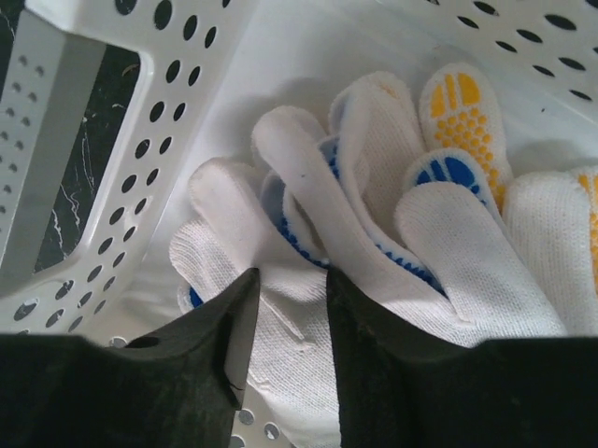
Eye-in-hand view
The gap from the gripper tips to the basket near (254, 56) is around 91 mm.
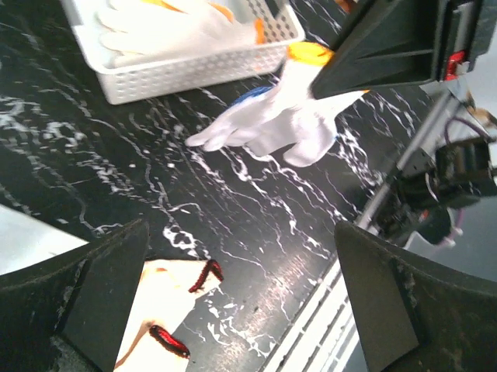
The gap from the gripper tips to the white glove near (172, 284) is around 226 mm.
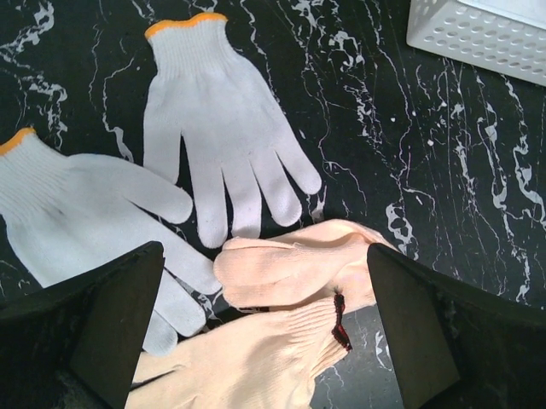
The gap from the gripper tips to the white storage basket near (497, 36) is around 337 mm.
